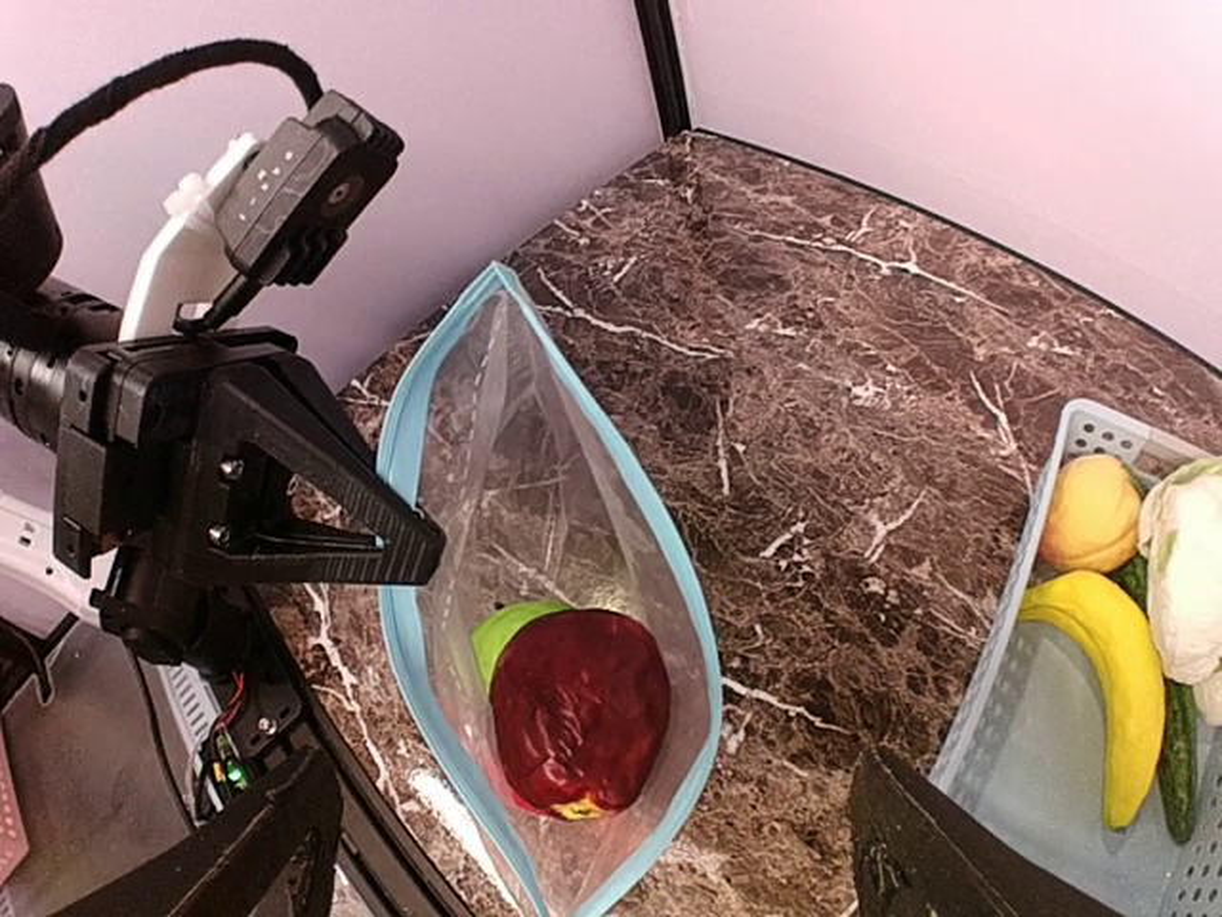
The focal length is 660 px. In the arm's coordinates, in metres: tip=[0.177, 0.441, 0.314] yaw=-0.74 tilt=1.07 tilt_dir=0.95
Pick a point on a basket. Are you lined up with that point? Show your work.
Basket: at (1020, 759)
Spot straight below the gripper: (666, 822)
Error right in the image ≈ 0.196 m
Error up in the image ≈ 0.018 m
Image right, in the arm's axes = (cos(yaw), sin(yaw)) = (cos(-0.74), sin(-0.74)) = (0.738, -0.674)
Image up, in the arm's axes = (-sin(yaw), cos(yaw)) = (0.674, 0.738)
Move = error right * image right + error up * image up = 0.196 * (0.738, -0.674) + 0.018 * (0.674, 0.738) = (0.157, -0.119) m
Goal = tip + move = (0.177, 0.441) + (0.157, -0.119) = (0.334, 0.322) m
Length of the move = sqrt(0.157^2 + (-0.119)^2) = 0.197 m
Lined up (within 0.02 m)? 0.197 >= 0.02, so no
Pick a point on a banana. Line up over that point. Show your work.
Banana: at (1079, 602)
Spot straight below the gripper: (666, 822)
Error right in the image ≈ 0.233 m
Error up in the image ≈ 0.093 m
Image right, in the arm's axes = (cos(yaw), sin(yaw)) = (cos(-0.74), sin(-0.74)) = (0.738, -0.674)
Image up, in the arm's axes = (-sin(yaw), cos(yaw)) = (0.674, 0.738)
Move = error right * image right + error up * image up = 0.233 * (0.738, -0.674) + 0.093 * (0.674, 0.738) = (0.235, -0.088) m
Goal = tip + move = (0.177, 0.441) + (0.235, -0.088) = (0.412, 0.353) m
Length of the move = sqrt(0.235^2 + (-0.088)^2) = 0.251 m
Lined up before the move (within 0.02 m)? 0.251 >= 0.02, so no
